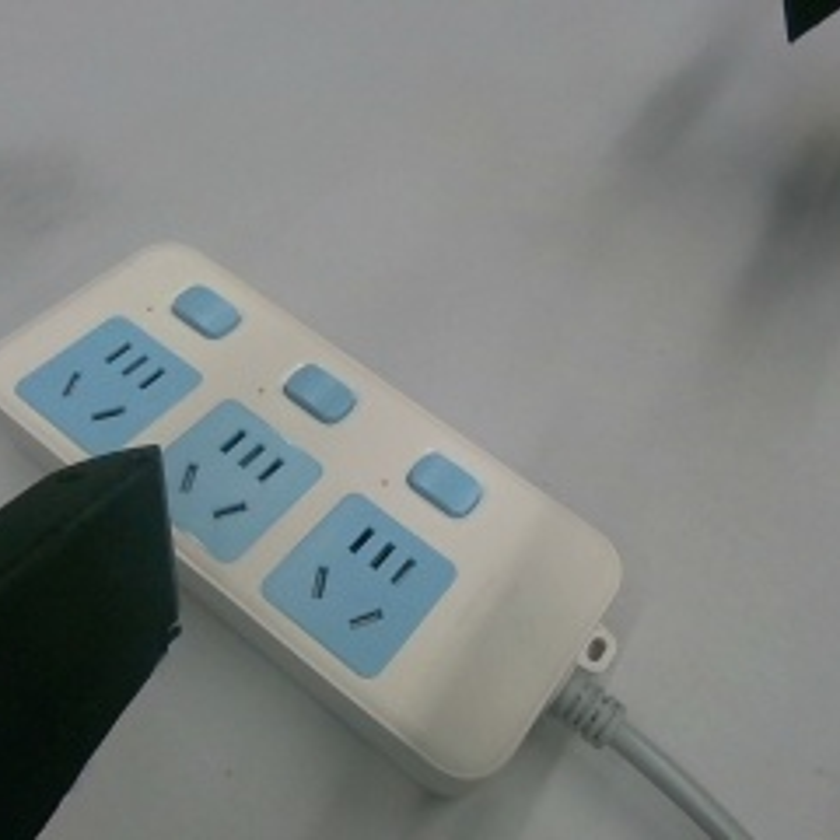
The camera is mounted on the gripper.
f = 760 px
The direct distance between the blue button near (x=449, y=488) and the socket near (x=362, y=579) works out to 32mm.
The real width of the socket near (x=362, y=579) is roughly 33mm.
